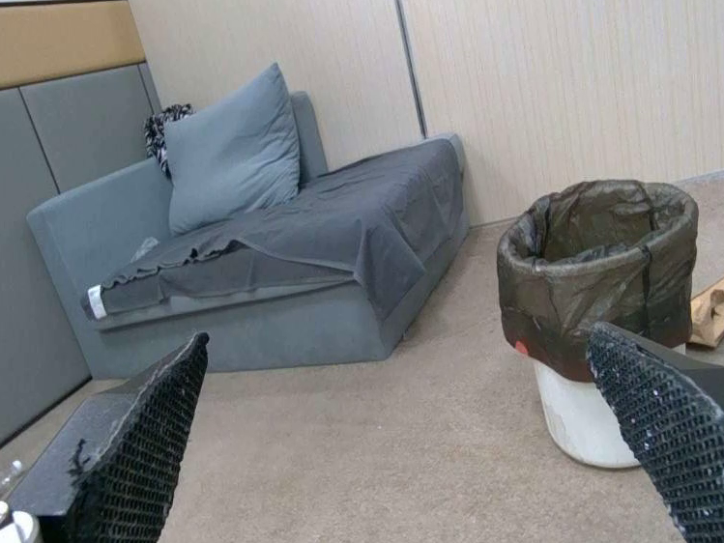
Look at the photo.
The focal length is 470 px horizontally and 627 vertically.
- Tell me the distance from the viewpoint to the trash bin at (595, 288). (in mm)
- 589 millimetres.
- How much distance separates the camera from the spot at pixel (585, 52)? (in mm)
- 1400 millimetres.
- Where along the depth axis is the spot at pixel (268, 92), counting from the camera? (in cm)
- 169.4 centimetres.
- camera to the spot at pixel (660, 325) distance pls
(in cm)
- 60.0 centimetres.
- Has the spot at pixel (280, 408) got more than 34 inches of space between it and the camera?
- Yep.
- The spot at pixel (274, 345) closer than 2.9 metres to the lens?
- Yep.
